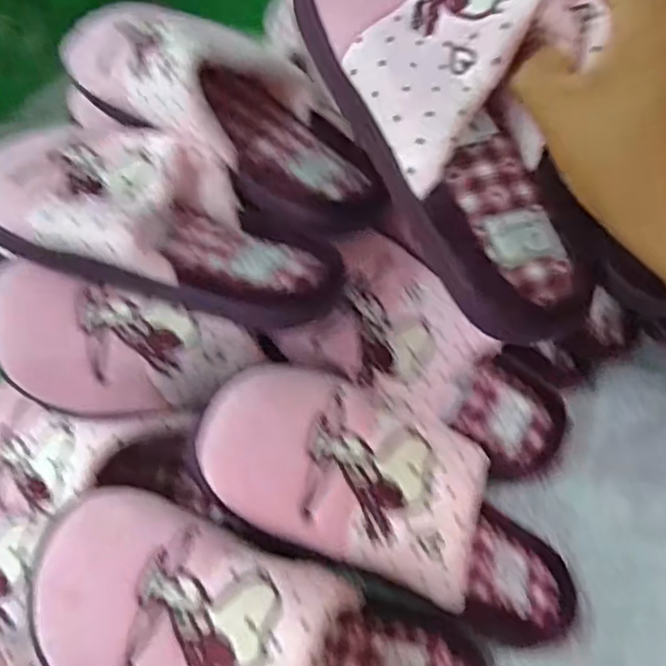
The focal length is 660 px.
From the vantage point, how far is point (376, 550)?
1.075 ft

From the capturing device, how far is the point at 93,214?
33.7 cm

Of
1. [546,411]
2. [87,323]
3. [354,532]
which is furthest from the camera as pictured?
[546,411]

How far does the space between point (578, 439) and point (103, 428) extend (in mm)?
333

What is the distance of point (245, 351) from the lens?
1.273 ft

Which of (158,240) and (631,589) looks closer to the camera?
(158,240)

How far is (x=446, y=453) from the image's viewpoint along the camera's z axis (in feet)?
1.131

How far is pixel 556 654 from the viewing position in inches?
15.14

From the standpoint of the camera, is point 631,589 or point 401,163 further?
point 631,589

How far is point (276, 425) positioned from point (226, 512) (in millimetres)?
50

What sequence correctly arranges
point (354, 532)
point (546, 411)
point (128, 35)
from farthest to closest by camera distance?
point (546, 411) → point (128, 35) → point (354, 532)

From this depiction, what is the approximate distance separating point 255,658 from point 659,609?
262 millimetres

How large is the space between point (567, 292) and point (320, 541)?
0.168 meters

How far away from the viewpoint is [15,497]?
38.2 cm

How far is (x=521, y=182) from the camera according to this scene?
308mm

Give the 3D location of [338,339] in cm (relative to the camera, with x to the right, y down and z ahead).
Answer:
(0.3, 0.4, 39.4)

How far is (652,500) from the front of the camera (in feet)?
1.488

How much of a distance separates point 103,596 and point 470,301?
0.211m

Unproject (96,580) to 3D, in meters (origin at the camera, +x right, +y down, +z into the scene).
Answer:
(-0.108, 0.113, 0.299)

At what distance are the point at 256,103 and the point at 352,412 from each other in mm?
221

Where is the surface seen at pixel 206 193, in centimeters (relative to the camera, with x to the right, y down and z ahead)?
(-7.5, -8.3, 39.4)

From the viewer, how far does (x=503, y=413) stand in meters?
0.451

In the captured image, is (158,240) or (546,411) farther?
(546,411)
